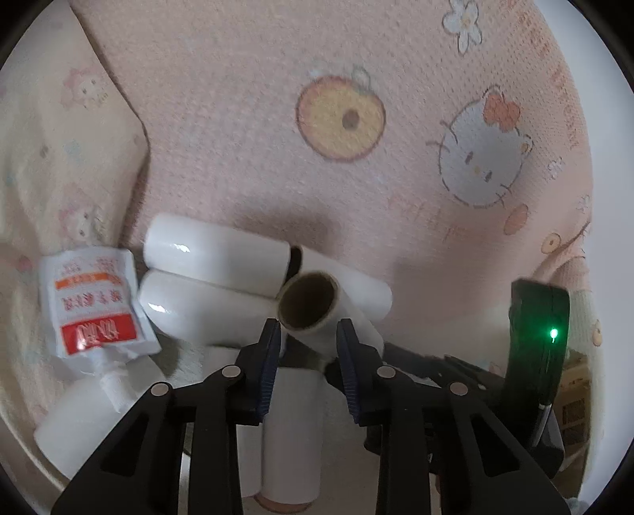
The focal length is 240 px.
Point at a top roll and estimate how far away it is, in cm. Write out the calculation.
Location: (230, 258)
Endpoints: (209, 282), (223, 226)
Apparent span = sqrt((223 - 209)^2 + (282 - 226)^2) = 58 px
Actual span ≈ 3.6 cm
Depth = focal length * actual span / apparent span = 240 * 3.6 / 58 = 14.9 cm
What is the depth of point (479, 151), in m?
0.193
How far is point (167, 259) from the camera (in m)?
0.129
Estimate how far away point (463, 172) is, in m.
0.208
